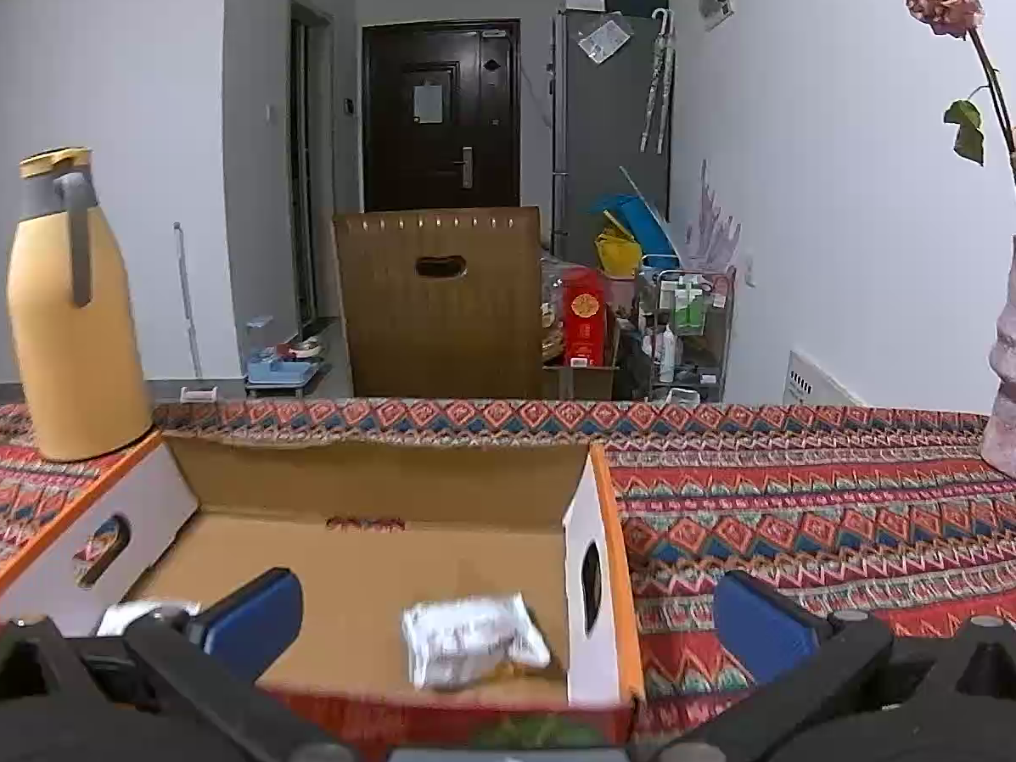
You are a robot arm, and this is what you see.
<question>which of the red patterned cloth at (883, 512) and the white crinkled wrapper at (458, 642) does the camera see from farther away
A. the white crinkled wrapper B. the red patterned cloth</question>
<answer>B.</answer>
<question>Can you estimate how long the white crinkled wrapper at (458, 642) is?
A. 4 centimeters B. 7 centimeters C. 2 centimeters</question>
<answer>B.</answer>
